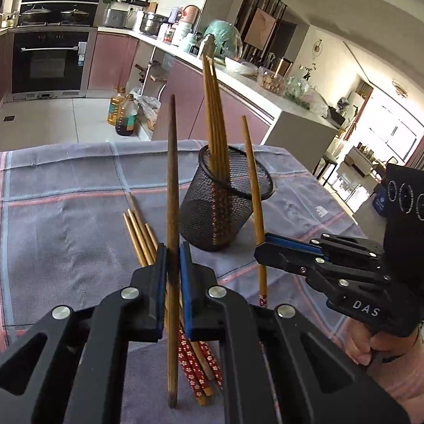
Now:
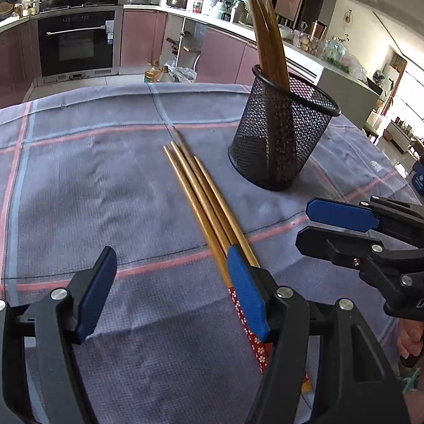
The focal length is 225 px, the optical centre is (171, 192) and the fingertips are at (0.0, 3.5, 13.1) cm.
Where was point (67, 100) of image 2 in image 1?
[38, 157]
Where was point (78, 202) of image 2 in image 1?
[54, 265]
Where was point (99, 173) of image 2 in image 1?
[69, 240]
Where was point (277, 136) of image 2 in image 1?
[215, 211]
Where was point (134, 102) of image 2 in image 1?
[97, 164]
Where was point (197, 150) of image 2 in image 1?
[149, 215]
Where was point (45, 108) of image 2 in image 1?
[19, 164]
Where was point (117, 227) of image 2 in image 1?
[86, 286]
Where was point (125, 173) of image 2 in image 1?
[90, 239]
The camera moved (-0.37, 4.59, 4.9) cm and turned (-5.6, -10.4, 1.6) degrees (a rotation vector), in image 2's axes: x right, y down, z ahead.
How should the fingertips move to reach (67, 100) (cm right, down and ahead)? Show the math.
In image 1: (38, 157)
Lens distortion: too large to triangulate
Depth by eye ≈ 24.8 cm
Right of the camera ≈ -13.3 cm
Down from the camera ≈ -11.9 cm
Offset = (right, down, depth) - fingertips = (-13.3, -11.9, 24.8) - (0.0, 3.5, 13.1) = (-13.3, -15.4, 11.7) cm
Would the fingertips close on that exact spot? no
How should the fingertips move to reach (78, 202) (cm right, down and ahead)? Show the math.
In image 1: (54, 265)
Lens distortion: too large to triangulate
Depth by eye ≈ 16.2 cm
Right of the camera ≈ -7.1 cm
Down from the camera ≈ 0.8 cm
Offset = (right, down, depth) - fingertips = (-7.1, 0.8, 16.2) - (0.0, 3.5, 13.1) = (-7.1, -2.7, 3.1) cm
Would the fingertips close on that exact spot? no
